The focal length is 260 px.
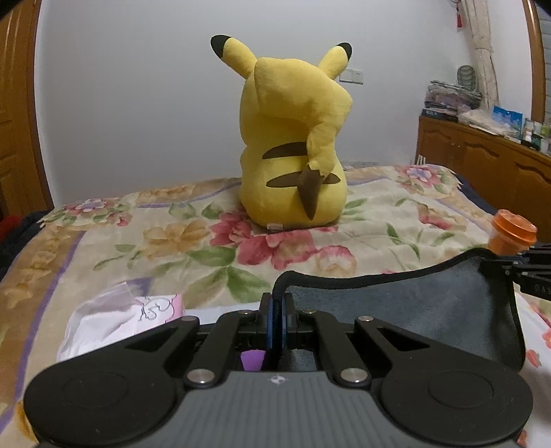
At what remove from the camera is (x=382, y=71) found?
1.390 meters

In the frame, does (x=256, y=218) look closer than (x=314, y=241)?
No

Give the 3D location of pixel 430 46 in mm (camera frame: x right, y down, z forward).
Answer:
(1131, -1343, 1318)

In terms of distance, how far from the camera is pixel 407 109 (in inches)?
60.60

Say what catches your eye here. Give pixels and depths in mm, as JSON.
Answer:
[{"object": "tissue box", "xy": [113, 319], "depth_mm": 195}, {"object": "wooden cabinet", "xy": [486, 162], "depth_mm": 1080}, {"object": "towel", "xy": [409, 312], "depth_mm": 199}, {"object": "floral bedspread", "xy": [193, 236], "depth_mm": 521}, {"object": "big yellow plush toy", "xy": [294, 145], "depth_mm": 485}]

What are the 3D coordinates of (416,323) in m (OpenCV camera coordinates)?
(0.123, 0.085, 0.191)

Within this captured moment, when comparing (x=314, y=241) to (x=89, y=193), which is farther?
(x=89, y=193)

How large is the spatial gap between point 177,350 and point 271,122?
1.550 ft

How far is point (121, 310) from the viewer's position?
208 mm

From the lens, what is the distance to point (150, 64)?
1098 mm

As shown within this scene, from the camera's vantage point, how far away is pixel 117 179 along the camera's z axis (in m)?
1.341

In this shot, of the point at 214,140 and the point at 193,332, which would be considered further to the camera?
the point at 214,140

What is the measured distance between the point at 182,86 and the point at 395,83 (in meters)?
1.344

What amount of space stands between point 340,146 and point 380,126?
0.333 m

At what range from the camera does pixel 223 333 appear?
0.081 meters

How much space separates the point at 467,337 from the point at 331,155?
0.377 m

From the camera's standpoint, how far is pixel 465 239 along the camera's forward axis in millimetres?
495

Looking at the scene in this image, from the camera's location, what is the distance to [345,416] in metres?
0.042
